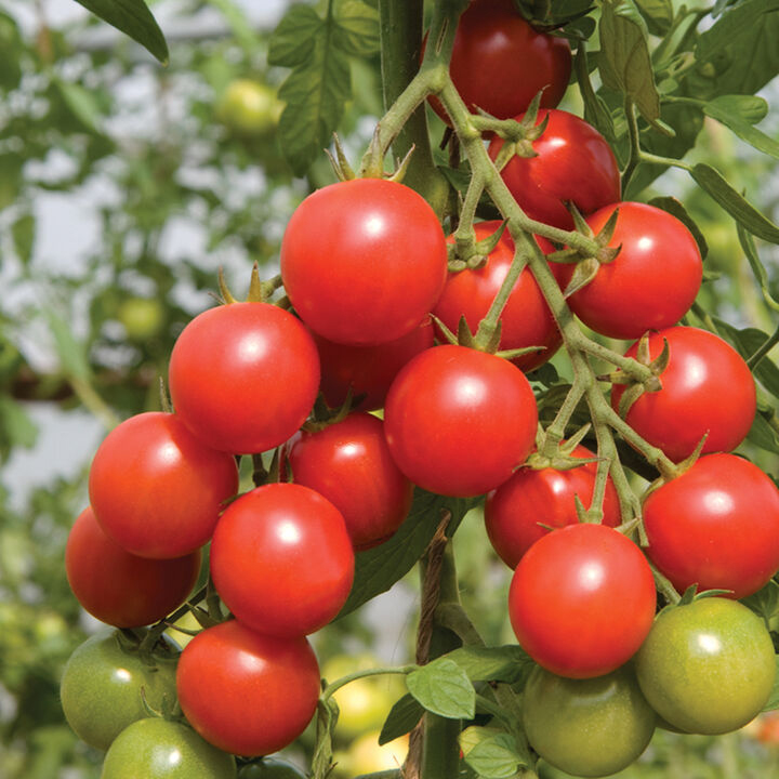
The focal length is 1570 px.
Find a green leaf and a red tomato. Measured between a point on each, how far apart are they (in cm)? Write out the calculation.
Green leaf: pixel (403, 546), depth ~ 41.1 cm
Red tomato: pixel (364, 261), depth ~ 33.8 cm
Difference in the image plane ~ 7.0 cm
Depth difference = 41.1 - 33.8 = 7.3 cm
Straight-line distance = sqrt(difference in the image plane**2 + depth difference**2) = sqrt(7.0**2 + 7.3**2) = 10.1 cm
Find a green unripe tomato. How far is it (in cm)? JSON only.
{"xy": [707, 665], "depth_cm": 32.7}
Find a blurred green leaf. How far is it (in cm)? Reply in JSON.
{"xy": [444, 689], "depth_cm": 33.1}
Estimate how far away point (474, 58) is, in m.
0.390
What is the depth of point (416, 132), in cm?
39.4
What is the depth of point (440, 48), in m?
0.373
